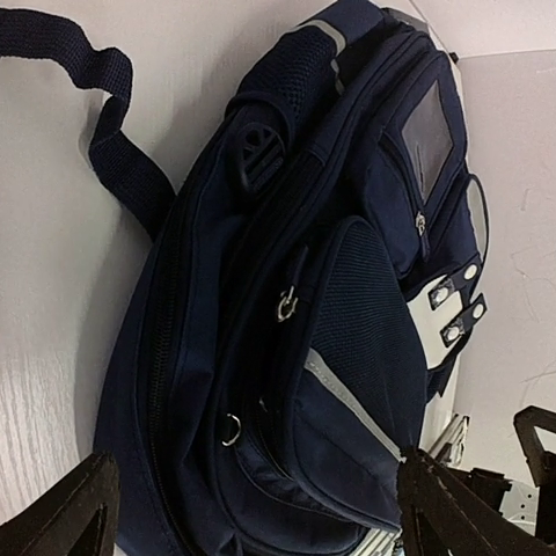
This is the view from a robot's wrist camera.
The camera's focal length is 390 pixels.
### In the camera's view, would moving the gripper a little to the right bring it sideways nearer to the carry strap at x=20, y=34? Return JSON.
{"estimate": "no"}

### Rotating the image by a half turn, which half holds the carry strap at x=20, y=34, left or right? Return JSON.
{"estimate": "right"}

